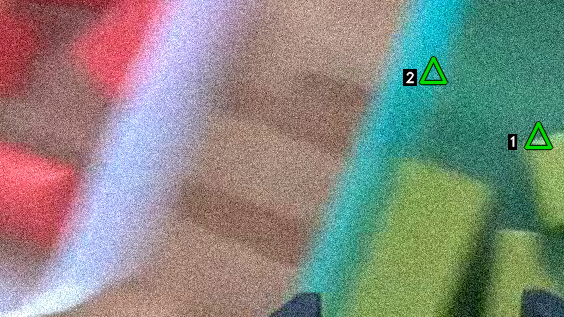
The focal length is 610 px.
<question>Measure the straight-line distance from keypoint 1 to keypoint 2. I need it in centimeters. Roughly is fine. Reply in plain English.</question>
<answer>Measured point to point, keypoint 1 and keypoint 2 are 5 centimeters apart.</answer>
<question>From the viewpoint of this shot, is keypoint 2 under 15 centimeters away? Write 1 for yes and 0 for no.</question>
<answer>0</answer>
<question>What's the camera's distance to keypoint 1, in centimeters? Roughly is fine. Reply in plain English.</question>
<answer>From the lens, keypoint 1 is about 21 centimeters away.</answer>
